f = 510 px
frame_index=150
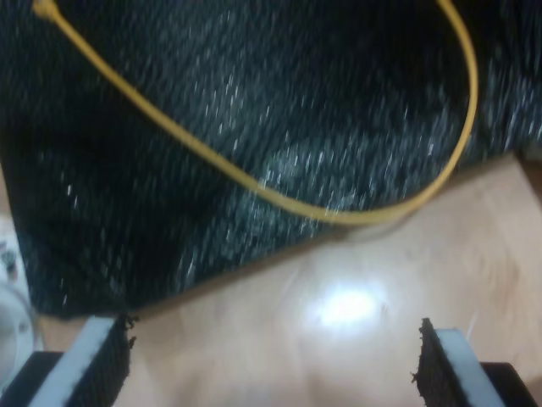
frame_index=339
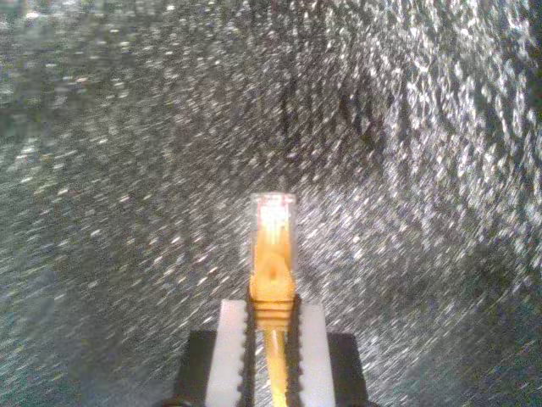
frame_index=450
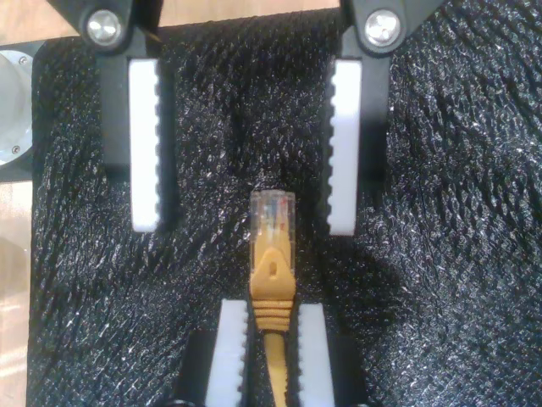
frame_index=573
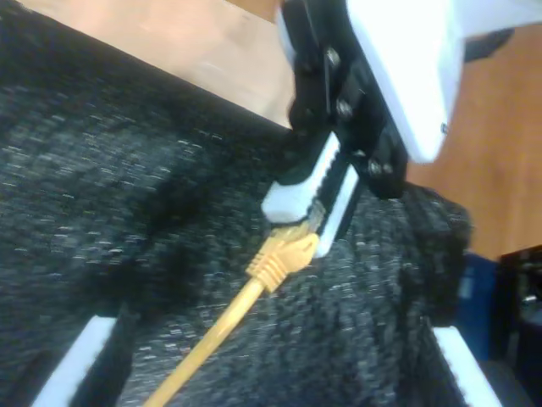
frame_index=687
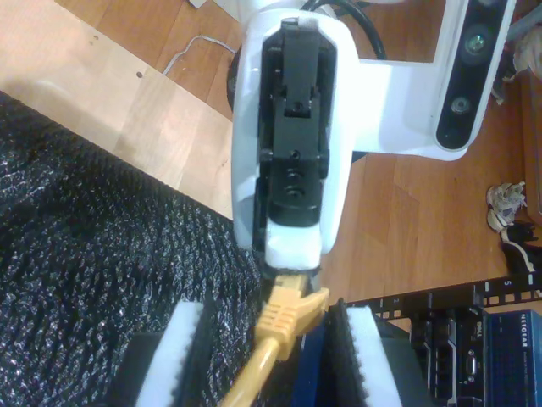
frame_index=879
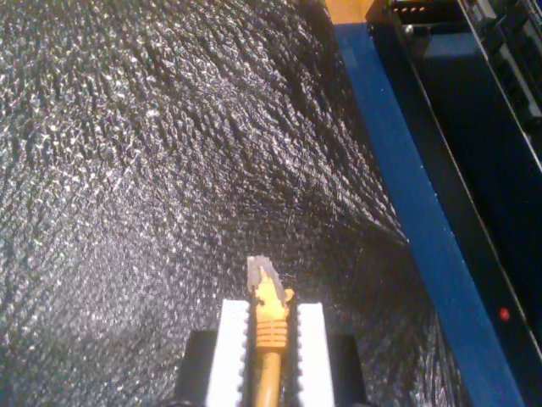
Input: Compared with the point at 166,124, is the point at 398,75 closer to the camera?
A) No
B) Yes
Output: A
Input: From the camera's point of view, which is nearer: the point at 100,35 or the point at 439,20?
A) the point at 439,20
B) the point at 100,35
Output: B
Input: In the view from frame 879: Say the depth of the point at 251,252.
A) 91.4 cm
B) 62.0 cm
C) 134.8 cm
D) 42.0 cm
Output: D
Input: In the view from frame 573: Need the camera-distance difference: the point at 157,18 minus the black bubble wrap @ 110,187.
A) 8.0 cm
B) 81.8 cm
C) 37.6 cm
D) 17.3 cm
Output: D
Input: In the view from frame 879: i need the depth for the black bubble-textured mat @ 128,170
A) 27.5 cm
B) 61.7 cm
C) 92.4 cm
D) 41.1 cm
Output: D
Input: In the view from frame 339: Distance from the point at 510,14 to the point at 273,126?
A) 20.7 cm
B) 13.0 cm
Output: B
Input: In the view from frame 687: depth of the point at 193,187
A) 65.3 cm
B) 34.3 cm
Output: A
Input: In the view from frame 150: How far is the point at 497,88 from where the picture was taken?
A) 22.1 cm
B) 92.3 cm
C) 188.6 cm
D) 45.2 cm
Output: D
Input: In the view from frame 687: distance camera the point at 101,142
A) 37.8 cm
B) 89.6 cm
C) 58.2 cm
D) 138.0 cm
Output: C
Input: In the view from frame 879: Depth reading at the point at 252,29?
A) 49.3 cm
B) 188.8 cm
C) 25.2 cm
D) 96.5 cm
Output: A
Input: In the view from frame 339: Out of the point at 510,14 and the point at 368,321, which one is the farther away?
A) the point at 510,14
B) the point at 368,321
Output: B
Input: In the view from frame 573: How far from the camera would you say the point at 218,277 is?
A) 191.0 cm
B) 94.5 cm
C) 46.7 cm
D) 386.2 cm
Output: C
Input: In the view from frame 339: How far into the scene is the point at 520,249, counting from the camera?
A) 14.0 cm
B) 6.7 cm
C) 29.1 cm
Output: C
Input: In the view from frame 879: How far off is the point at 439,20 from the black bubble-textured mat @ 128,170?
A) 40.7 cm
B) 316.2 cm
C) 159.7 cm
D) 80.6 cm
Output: A
